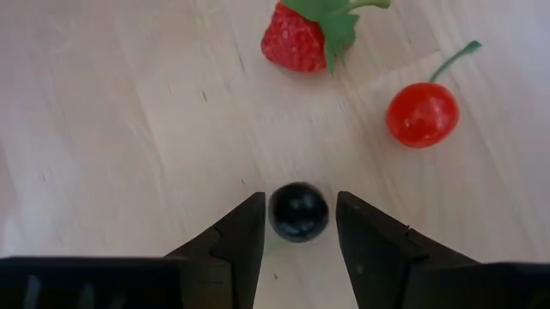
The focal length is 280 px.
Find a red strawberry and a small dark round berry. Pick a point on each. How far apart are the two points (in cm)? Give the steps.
Red strawberry: pixel (295, 40), depth ~ 10.4 cm
Small dark round berry: pixel (299, 211), depth ~ 10.4 cm
Offset in the image plane ~ 6.4 cm
Depth offset = 10.4 - 10.4 = 0.0 cm
Straight-line distance = sqrt(offset in the image plane**2 + depth offset**2) = sqrt(6.4**2 + 0.0**2) = 6.4 cm
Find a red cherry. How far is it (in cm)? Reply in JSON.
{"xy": [420, 115], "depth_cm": 9.7}
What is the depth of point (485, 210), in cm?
10.8
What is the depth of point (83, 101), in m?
0.15
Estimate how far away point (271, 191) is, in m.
0.12
